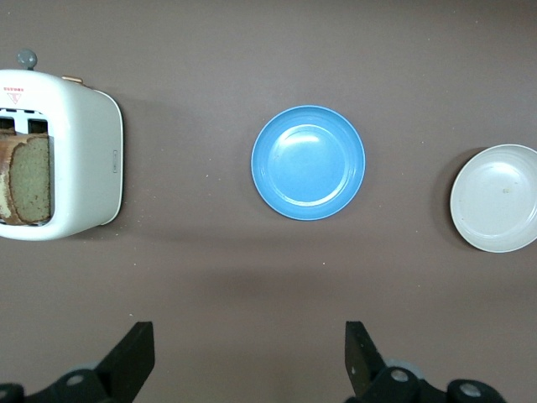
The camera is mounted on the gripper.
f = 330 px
I'm about to grab the blue plate seen at (308, 154). How wide is it?
Answer:
Approximately 19.9cm.
How far do you reckon the blue plate seen at (308, 154) is from the toaster seen at (79, 117)?
Answer:
Just about 35.7cm.
Which one is closer up, the blue plate seen at (308, 154) or the bread slice seen at (25, 161)?
Answer:
It looks like the bread slice is nearer.
Please tell me the depth of the toaster seen at (79, 117) as seen from the camera.
Answer:
It's roughly 43.4cm from the lens.
